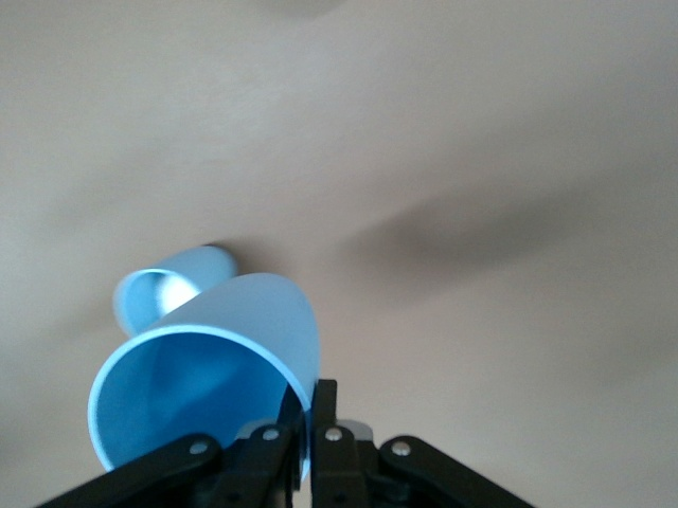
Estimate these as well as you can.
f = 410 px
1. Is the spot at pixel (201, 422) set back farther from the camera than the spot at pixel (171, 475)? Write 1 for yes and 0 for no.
1
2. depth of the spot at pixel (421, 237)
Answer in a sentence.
From the viewpoint of this photo, the spot at pixel (421, 237) is 407 mm away.
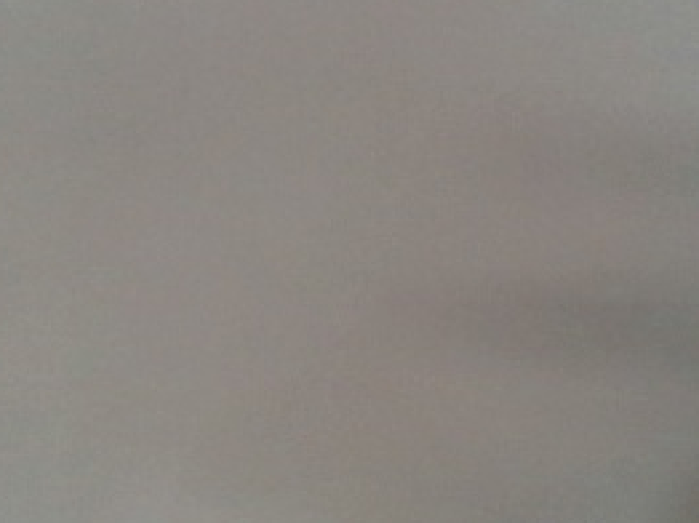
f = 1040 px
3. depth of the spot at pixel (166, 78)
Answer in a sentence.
From the viewpoint of this photo, the spot at pixel (166, 78) is 523 mm away.
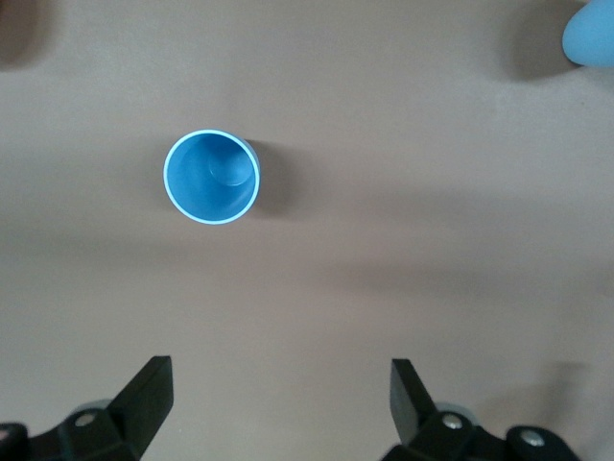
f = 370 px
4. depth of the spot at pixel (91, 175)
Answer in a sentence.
From the viewpoint of this photo, the spot at pixel (91, 175) is 410 mm away.
